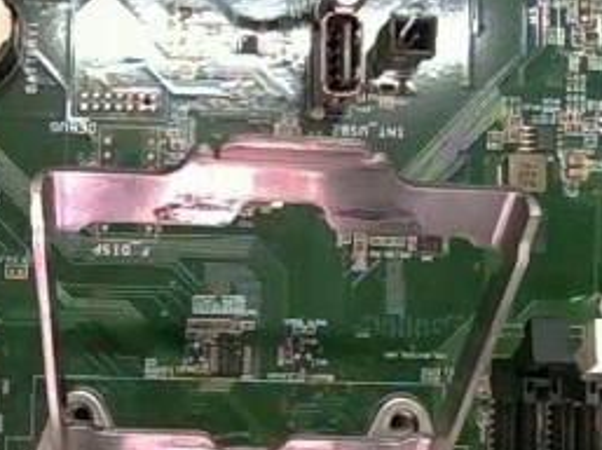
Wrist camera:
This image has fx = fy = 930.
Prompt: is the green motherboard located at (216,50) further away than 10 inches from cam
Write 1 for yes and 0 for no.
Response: 0

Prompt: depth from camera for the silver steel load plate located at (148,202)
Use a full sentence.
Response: By my estimate, the silver steel load plate located at (148,202) is 6.2 inches from the camera.

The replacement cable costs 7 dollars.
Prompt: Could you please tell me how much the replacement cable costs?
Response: 7 dollars

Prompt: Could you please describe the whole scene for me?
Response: A shiny silver metal frame with a pinkish reflection sits over a green circuit board covered in small components and white printed labels. A USB port is near the top, and black connectors are at the lower right. Bright glare reflects off the upper part of the board.

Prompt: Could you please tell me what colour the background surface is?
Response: The background surface is mostly green.

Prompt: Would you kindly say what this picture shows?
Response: The picture shows a close-up of a green circuit board with a shiny metal frame over it.

